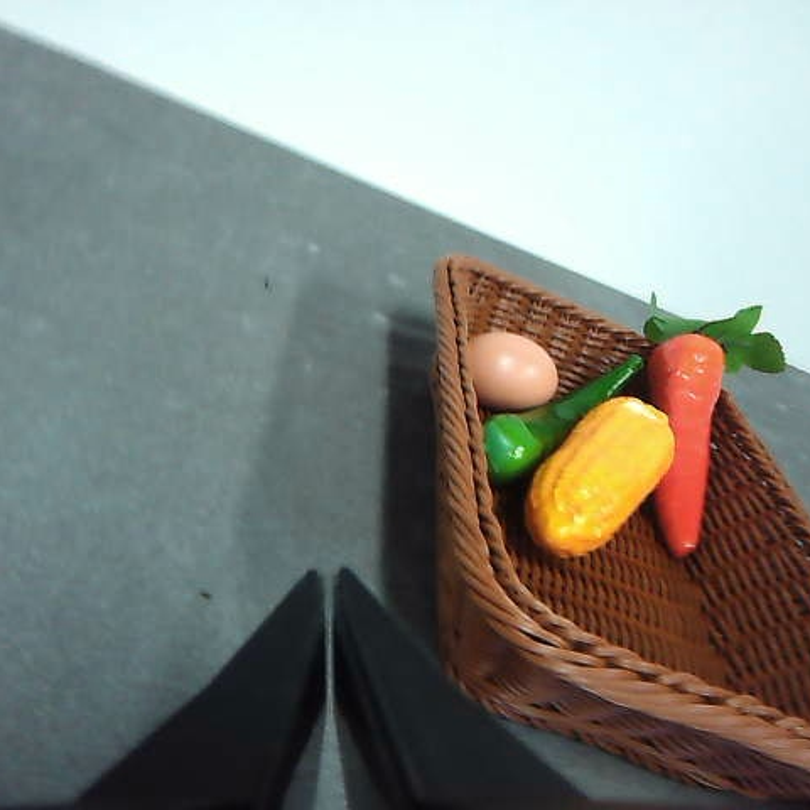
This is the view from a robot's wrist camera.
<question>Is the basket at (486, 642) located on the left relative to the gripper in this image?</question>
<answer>Nope.</answer>
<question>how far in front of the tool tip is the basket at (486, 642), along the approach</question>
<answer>The basket at (486, 642) is 9.9 cm ahead.</answer>
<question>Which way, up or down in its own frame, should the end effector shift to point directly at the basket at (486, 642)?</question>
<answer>You'd move down.</answer>
